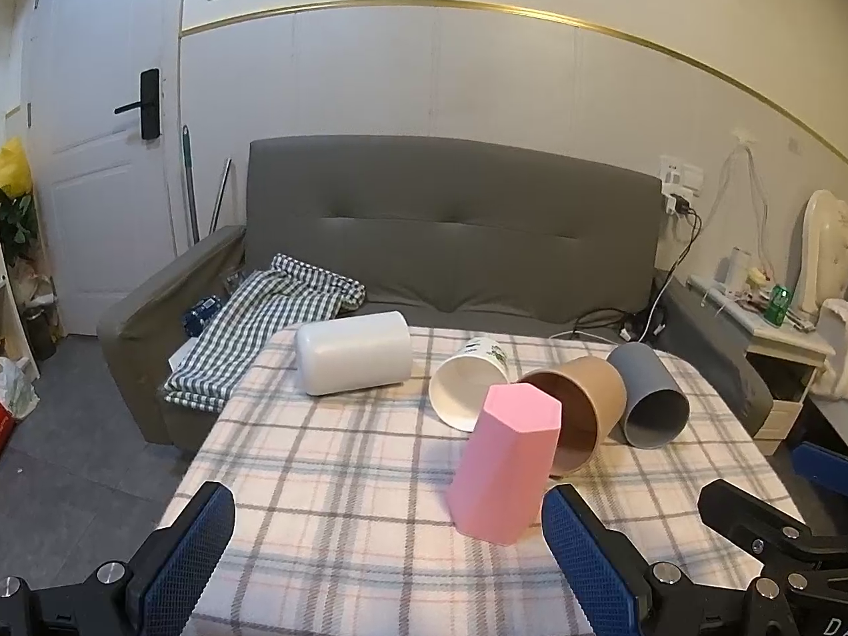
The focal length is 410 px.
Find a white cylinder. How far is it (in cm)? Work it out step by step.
Pixel: (354, 352)
Edges: (295, 363), (412, 344)
Apparent span = sqrt((412 - 295)^2 + (363 - 344)^2) = 119 px
Actual span: about 10.8 cm
Depth = focal length * actual span / apparent span = 410 * 10.8 / 119 = 37.2 cm
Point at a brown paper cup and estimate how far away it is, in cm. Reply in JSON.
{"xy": [579, 412], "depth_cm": 35.8}
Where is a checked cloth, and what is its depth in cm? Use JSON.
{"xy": [269, 312], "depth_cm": 88.2}
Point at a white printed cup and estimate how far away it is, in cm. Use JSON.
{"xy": [469, 382], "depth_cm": 34.4}
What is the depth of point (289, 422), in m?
0.359
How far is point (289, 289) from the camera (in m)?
0.974
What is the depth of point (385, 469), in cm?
31.6
